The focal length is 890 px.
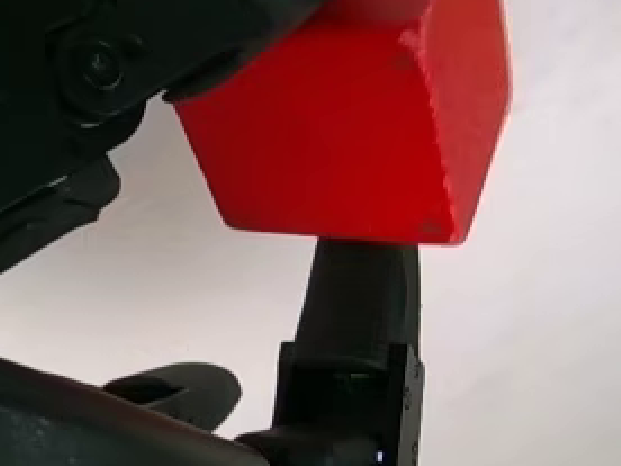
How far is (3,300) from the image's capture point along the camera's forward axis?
0.988ft

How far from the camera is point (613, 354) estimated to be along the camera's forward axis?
0.558 metres

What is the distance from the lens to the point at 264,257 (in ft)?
1.136

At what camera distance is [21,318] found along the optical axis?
313mm

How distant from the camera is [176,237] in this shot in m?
0.317

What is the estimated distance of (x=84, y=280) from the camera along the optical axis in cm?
31.2

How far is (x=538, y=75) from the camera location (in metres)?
0.337

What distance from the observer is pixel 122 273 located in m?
0.318

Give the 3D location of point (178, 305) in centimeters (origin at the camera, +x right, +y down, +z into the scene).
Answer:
(-5.3, 2.8, 34.6)

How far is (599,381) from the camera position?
583mm

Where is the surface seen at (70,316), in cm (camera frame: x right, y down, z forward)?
(-9.0, 3.1, 32.3)

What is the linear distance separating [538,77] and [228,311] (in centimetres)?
15.0

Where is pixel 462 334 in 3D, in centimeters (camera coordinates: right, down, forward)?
(7.6, 5.2, 46.2)
